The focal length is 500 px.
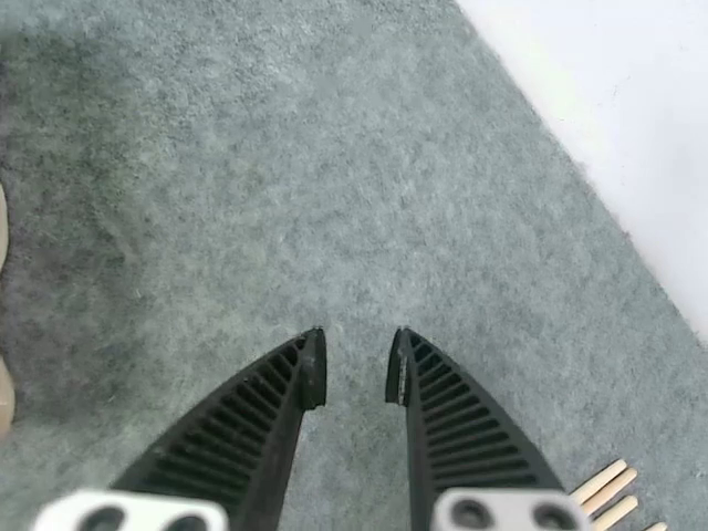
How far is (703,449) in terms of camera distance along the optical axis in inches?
10.82

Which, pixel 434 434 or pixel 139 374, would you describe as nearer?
pixel 434 434

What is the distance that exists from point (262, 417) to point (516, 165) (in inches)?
8.72

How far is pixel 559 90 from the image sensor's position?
0.281m

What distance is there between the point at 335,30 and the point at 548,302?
0.579ft

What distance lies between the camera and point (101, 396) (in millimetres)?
185

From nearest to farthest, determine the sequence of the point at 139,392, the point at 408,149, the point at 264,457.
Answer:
1. the point at 264,457
2. the point at 139,392
3. the point at 408,149

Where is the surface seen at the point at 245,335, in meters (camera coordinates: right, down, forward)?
(-0.043, 0.031, 0.207)

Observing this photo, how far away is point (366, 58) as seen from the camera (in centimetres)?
25.7

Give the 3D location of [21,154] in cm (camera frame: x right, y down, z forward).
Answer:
(-12.7, -4.2, 19.5)

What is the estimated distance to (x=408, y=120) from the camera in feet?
0.845

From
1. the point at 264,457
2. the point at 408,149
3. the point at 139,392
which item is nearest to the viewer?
the point at 264,457

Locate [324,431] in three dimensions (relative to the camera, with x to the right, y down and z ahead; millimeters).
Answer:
(-10, 71, 209)

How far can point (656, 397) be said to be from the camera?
0.272 metres

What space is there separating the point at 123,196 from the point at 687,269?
0.298m

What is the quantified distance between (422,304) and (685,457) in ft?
0.565

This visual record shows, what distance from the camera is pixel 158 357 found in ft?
0.638

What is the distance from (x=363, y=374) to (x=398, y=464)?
4.0 cm

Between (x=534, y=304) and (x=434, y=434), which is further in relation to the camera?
(x=534, y=304)

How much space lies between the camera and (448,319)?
240 mm

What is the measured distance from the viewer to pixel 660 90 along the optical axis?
0.248 metres

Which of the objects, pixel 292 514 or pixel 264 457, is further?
pixel 292 514

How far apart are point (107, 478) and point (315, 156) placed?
0.155 meters
